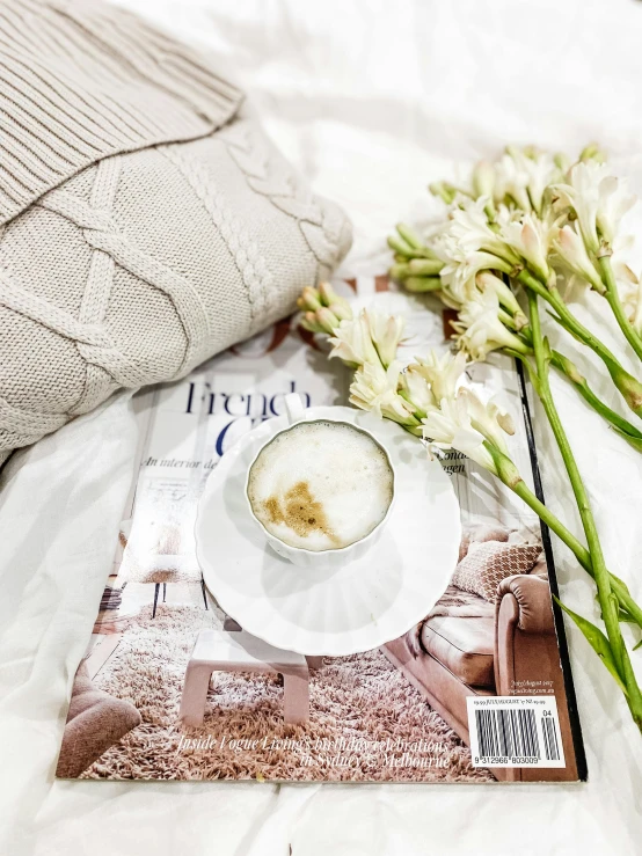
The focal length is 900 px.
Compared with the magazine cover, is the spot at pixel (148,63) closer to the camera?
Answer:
No.
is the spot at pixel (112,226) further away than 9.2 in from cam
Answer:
Yes.
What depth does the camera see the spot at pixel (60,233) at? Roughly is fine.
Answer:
19 in.
